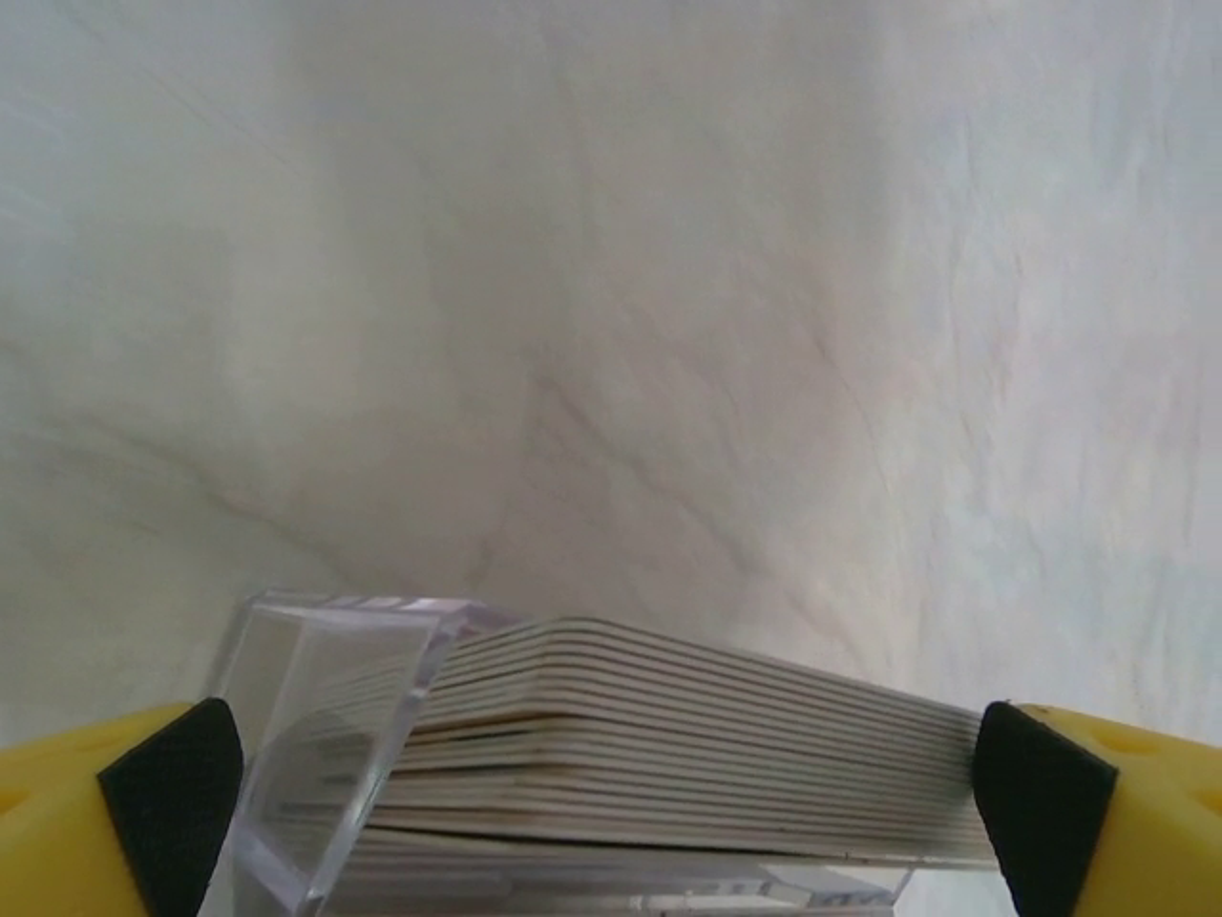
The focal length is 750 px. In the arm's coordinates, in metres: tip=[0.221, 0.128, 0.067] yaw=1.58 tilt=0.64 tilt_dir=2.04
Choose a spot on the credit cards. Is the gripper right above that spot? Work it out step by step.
Credit cards: pixel (669, 736)
Where the gripper would land: (606, 744)
Error right in the picture: about -0.002 m
Error up in the picture: about 0.009 m
Picture right, in the arm's axes = (cos(yaw), sin(yaw)) = (cos(1.58), sin(1.58)) = (-0.009, 1.000)
Picture up, in the arm's axes = (-sin(yaw), cos(yaw)) = (-1.000, -0.009)
Move = error right * picture right + error up * picture up = -0.002 * (-0.009, 1.000) + 0.009 * (-1.000, -0.009) = (-0.009, -0.002) m
Target = tip + move = (0.221, 0.128) + (-0.009, -0.002) = (0.212, 0.126) m
Length of the move = sqrt((-0.009)^2 + (-0.002)^2) = 0.009 m
Lined up (within 0.02 m)? 0.009 < 0.02, so yes
